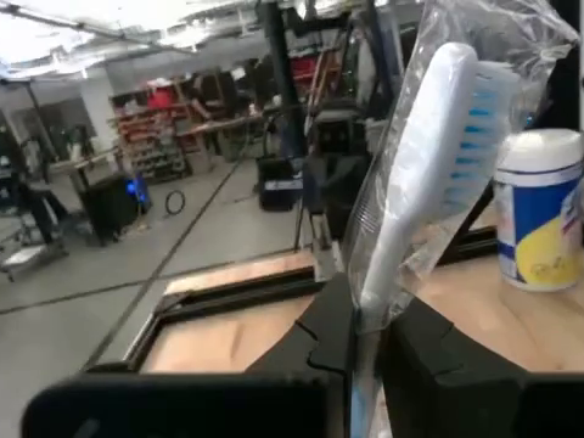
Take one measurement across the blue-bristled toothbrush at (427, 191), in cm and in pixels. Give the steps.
Actual span ≈ 1.6 cm
Edge pixels: (388, 178), (466, 205)
Span in pixels = √((466 - 388)² + (205 - 178)²) = 83 px
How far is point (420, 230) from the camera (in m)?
0.076
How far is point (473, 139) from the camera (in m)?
0.071
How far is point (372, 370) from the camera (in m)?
0.086
